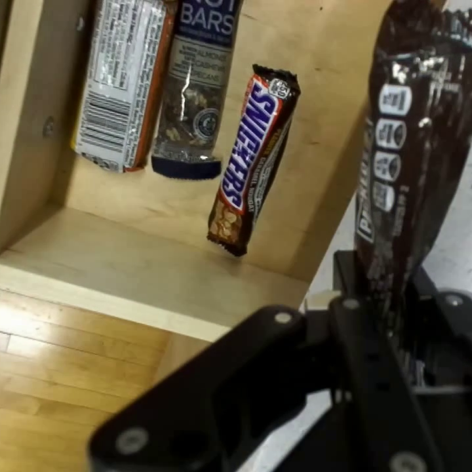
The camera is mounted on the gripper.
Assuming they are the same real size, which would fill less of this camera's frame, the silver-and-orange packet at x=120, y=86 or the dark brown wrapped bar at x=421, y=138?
The silver-and-orange packet
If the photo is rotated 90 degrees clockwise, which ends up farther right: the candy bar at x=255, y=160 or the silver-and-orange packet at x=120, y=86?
The silver-and-orange packet
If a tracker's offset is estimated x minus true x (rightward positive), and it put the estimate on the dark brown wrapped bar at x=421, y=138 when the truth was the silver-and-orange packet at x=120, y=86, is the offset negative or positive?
Positive
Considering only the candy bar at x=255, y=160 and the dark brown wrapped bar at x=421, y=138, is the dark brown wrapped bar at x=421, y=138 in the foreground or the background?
The foreground
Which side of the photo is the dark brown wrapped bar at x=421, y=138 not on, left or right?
Left
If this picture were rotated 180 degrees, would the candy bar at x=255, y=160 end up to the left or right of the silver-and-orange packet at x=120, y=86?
Left
